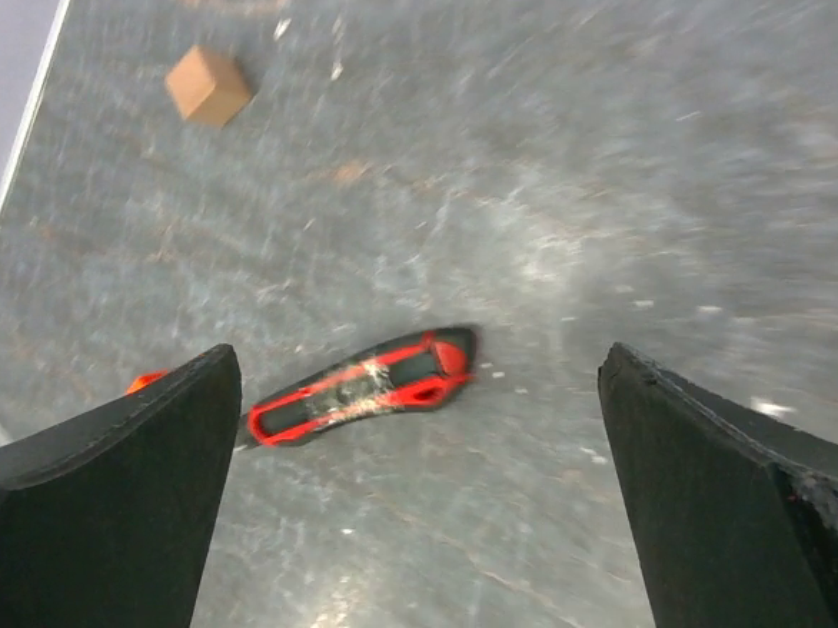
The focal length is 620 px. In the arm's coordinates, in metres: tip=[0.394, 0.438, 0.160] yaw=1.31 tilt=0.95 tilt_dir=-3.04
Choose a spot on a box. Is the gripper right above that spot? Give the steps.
Box: pixel (205, 83)
Spot straight below the gripper: (572, 315)
Error right in the image ≈ -0.197 m
Error up in the image ≈ 0.124 m
Image right, in the arm's axes = (cos(yaw), sin(yaw)) = (cos(1.31), sin(1.31)) = (0.258, 0.966)
Image up, in the arm's axes = (-sin(yaw), cos(yaw)) = (-0.966, 0.258)
Move = error right · image right + error up · image up = -0.197 · (0.258, 0.966) + 0.124 · (-0.966, 0.258) = (-0.171, -0.158) m
New position = tip + move = (0.394, 0.438) + (-0.171, -0.158) = (0.223, 0.280) m
Length of the move = √((-0.171)² + (-0.158)²) = 0.233 m
Lined up (within 0.02 m)? 0.233 ≥ 0.02, so no
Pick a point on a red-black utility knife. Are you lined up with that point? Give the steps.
Red-black utility knife: pixel (402, 376)
Spot straight below the gripper: (572, 315)
Error right in the image ≈ -0.079 m
Error up in the image ≈ -0.033 m
Image right, in the arm's axes = (cos(yaw), sin(yaw)) = (cos(1.31), sin(1.31)) = (0.258, 0.966)
Image up, in the arm's axes = (-sin(yaw), cos(yaw)) = (-0.966, 0.258)
Move = error right · image right + error up · image up = -0.079 · (0.258, 0.966) + (-0.033) · (-0.966, 0.258) = (0.011, -0.085) m
New position = tip + move = (0.394, 0.438) + (0.011, -0.085) = (0.405, 0.353) m
Length of the move = √(0.011² + (-0.085)²) = 0.086 m
Lined up (within 0.02 m)? 0.086 ≥ 0.02, so no
